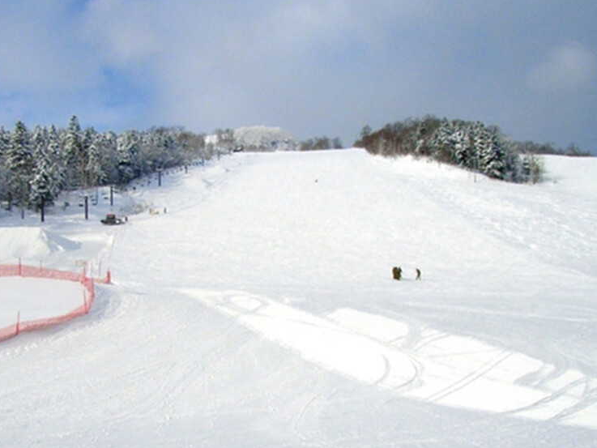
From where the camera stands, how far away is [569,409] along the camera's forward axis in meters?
12.8

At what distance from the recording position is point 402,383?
1466cm

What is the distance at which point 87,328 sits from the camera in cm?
1922

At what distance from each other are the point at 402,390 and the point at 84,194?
2887 inches

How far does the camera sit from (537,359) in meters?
16.4

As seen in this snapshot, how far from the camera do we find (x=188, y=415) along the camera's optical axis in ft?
40.1

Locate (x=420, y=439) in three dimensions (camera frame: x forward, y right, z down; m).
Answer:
(10.88, 2.60, 4.63)

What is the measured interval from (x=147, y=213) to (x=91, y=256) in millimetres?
24811

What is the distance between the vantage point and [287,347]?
17.8 m

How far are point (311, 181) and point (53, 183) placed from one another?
3718 cm

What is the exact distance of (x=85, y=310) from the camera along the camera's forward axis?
2062 centimetres

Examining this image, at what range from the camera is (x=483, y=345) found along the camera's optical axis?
1768cm

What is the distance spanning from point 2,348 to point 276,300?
11.9 meters

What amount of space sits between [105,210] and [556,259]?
53.7 m

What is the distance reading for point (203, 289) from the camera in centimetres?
2759

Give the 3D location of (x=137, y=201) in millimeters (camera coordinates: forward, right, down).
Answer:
(74807, -24127, -3354)

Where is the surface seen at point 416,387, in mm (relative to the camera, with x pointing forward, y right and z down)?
(14365, 3330, 4636)

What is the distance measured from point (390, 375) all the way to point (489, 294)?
1448cm
